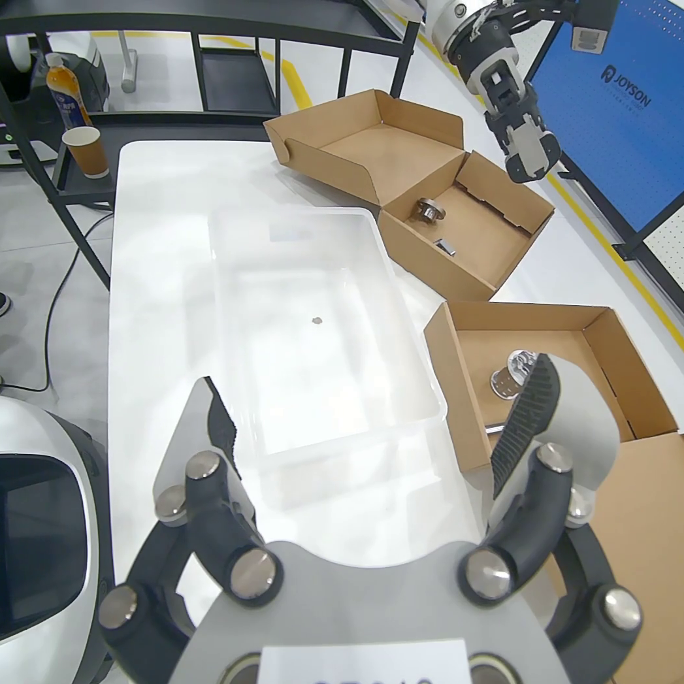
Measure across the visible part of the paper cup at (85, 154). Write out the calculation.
True size ≈ 11.7 cm
Edges: (78, 126), (91, 178)
Size in pixels = √((91 − 78)² + (178 − 126)²) = 54 px
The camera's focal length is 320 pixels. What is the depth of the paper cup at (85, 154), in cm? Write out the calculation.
Distance from the camera = focal length × true size ÷ size in pixels = 320 × 11.7 ÷ 54 = 69.3 cm
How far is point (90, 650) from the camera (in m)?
0.412
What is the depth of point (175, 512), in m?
0.072
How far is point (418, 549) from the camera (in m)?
0.314
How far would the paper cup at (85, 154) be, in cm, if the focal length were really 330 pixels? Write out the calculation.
Distance from the camera = focal length × true size ÷ size in pixels = 330 × 11.7 ÷ 54 = 71.5 cm
